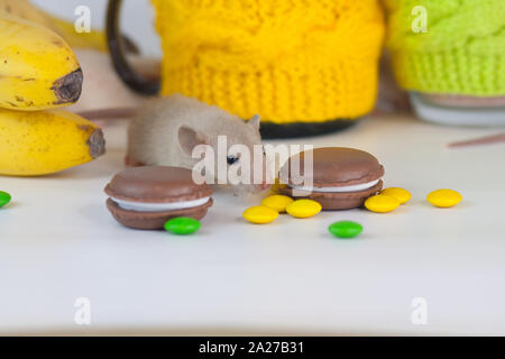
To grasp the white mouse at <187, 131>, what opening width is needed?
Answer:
Close to 3.1cm.
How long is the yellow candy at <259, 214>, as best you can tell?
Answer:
1.3cm or so.
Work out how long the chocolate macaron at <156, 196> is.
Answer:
Approximately 3.9cm.
